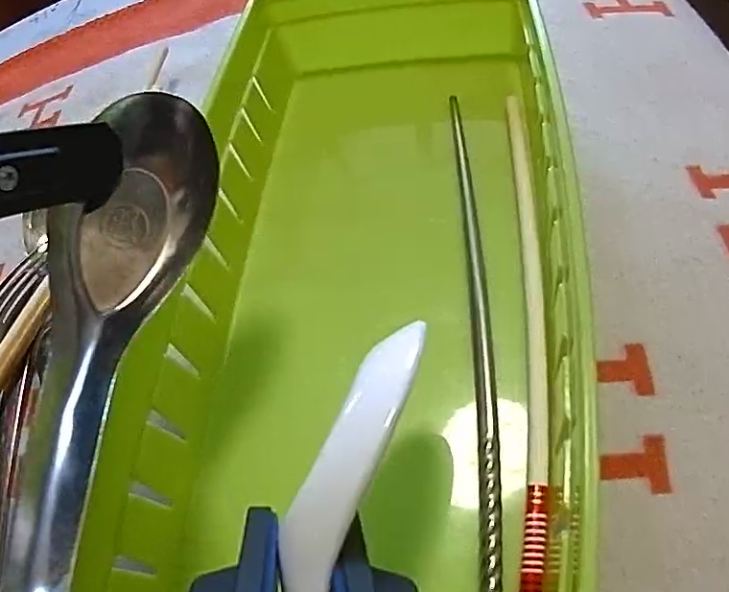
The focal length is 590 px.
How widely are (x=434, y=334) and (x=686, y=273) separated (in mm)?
88

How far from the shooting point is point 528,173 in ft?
0.654

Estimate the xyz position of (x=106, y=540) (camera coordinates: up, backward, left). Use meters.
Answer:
(-0.061, -0.128, 0.064)

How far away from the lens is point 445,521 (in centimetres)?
14.7

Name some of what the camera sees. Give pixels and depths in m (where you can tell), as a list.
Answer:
- ivory chopstick (529,307): 0.171 m
- white ceramic spoon (361,422)
- metal chopstick (483,354): 0.169 m

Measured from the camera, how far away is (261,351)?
0.189 metres

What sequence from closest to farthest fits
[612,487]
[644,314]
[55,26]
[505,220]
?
[612,487]
[644,314]
[505,220]
[55,26]

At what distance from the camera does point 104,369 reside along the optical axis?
124 mm

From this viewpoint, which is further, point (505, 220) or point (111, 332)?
point (505, 220)

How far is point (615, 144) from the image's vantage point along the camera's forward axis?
8.17 inches

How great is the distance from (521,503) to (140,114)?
0.459 feet

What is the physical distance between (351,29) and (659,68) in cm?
13.9

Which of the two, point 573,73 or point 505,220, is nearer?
point 505,220

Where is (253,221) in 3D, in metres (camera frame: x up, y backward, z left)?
(0.029, -0.218, 0.041)

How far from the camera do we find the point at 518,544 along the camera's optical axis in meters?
0.138

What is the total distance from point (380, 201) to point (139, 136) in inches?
3.85

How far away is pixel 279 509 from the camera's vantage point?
0.159 meters

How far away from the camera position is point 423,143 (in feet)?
0.733
